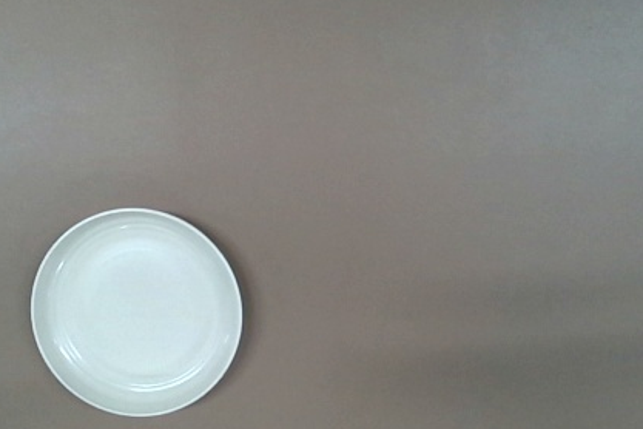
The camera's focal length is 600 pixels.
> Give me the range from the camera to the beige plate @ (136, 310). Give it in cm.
Approximately 57.5 centimetres.
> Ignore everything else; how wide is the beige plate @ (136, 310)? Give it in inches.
7.8 inches or so.
